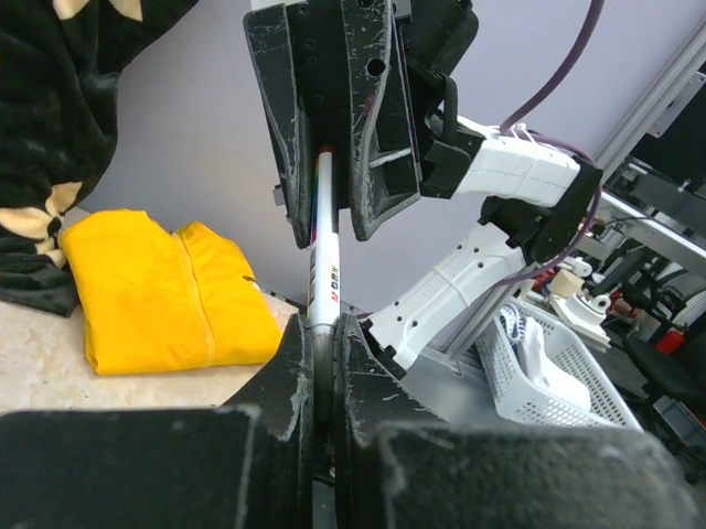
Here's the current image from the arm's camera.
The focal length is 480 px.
Pixel (544, 317) has a depth from the camera of 111.6 cm.
Pixel (424, 331) is at a depth of 56.1 cm.
From the lens, pixel (313, 69) is about 23.2 cm away.
Going straight from pixel (424, 331) to pixel (445, 168) covers 25.3 cm.
Pixel (119, 62) appears at a camera distance of 56.3 cm.
